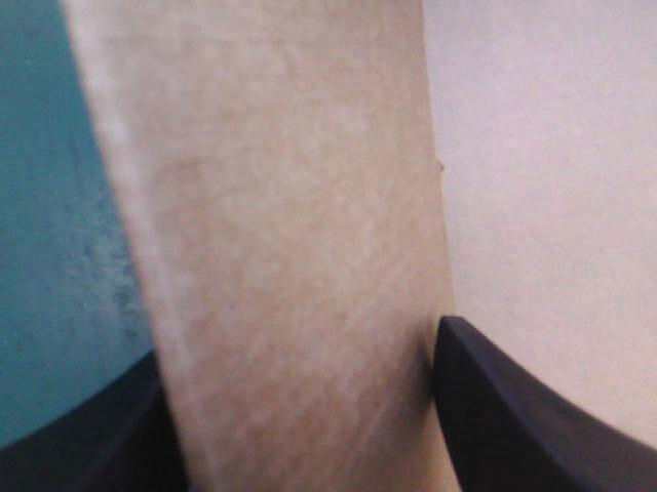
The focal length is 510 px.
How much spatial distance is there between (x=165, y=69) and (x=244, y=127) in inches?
0.57

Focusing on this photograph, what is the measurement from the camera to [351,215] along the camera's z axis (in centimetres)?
9.7

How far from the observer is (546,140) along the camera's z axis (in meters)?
0.149

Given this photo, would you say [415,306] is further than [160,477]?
Yes

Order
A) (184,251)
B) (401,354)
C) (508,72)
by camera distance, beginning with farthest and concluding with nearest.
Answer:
(508,72)
(401,354)
(184,251)

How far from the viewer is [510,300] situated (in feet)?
0.525

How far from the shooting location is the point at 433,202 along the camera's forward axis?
144 millimetres

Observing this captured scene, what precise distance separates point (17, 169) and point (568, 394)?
0.624 ft

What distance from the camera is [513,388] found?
8.5 cm

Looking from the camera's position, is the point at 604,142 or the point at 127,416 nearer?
the point at 127,416

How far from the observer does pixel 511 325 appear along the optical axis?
0.162 meters

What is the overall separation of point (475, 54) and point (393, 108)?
43 millimetres

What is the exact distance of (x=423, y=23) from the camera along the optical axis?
144 mm

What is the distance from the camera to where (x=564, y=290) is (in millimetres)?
158

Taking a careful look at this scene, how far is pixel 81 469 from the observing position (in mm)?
61

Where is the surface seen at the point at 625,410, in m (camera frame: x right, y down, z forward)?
(0.097, 0.061, 0.166)

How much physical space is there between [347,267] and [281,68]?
0.038m

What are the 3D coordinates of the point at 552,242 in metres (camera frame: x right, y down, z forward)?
(0.069, 0.007, 0.155)

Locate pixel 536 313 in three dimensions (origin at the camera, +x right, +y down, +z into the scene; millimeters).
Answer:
(66, 29, 160)

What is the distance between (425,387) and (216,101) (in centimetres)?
9.2

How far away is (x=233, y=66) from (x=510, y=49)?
0.103 m

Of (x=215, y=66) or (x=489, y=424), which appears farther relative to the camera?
(x=489, y=424)

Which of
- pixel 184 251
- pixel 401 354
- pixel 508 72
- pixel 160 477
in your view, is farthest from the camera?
pixel 508 72
